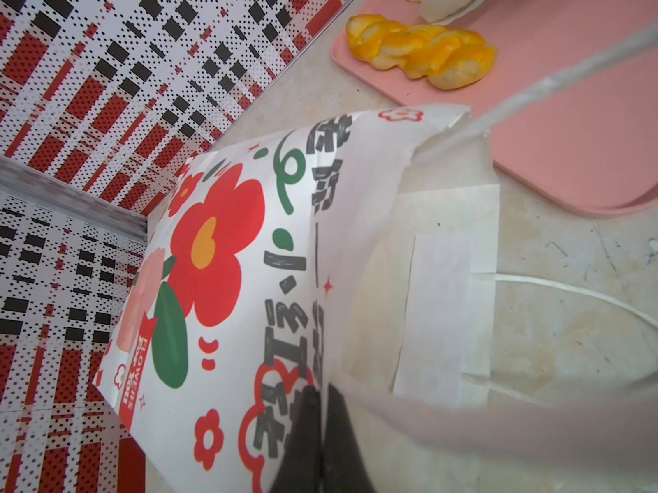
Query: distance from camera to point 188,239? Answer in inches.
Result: ~6.9 inches
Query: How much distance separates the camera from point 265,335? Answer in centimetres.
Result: ~12.5 centimetres
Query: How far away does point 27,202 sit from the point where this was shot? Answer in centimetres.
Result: ~43.8 centimetres
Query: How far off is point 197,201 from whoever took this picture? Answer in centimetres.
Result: ~18.8 centimetres
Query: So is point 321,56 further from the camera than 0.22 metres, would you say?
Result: Yes
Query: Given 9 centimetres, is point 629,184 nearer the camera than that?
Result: No
